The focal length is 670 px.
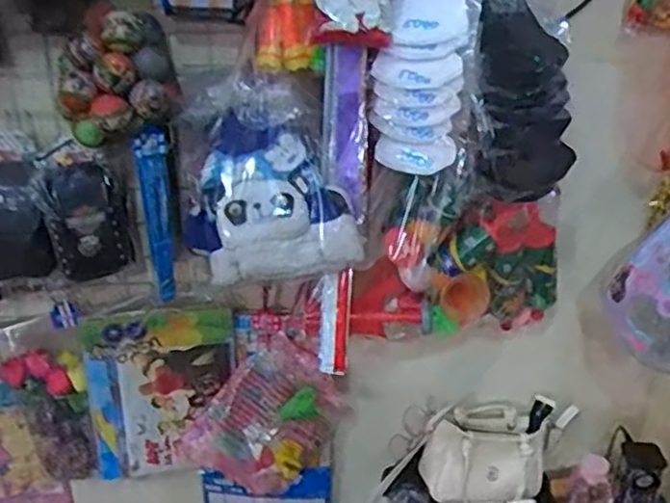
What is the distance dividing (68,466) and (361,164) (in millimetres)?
756

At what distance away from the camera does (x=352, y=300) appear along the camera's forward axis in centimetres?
102.1

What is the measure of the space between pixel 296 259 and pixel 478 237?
270mm

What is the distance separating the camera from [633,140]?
1036mm

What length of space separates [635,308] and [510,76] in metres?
0.373

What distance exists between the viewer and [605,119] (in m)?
1.050

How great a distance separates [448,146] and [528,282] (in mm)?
295

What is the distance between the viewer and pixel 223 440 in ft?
3.865

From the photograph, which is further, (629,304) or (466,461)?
(466,461)

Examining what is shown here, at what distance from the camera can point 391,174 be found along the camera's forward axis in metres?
1.001

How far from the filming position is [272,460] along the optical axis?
120.3 cm

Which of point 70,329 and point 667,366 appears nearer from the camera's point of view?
point 667,366

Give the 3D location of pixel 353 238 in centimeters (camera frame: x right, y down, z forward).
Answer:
(2.6, -1.8, 92.2)

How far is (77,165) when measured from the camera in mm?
943

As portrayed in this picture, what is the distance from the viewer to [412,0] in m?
0.900

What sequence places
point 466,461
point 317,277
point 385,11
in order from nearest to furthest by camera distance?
point 385,11 → point 317,277 → point 466,461

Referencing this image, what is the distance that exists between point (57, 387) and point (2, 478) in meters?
0.304

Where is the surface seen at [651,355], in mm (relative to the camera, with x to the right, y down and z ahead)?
(446, 146, 947)

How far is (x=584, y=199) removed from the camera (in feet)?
3.578

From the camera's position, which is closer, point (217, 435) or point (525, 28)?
point (525, 28)

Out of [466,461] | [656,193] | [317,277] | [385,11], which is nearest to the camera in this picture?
[385,11]

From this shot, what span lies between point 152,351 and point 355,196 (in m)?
0.457

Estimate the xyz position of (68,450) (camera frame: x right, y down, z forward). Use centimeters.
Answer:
(-46.8, 34.9, 118.0)
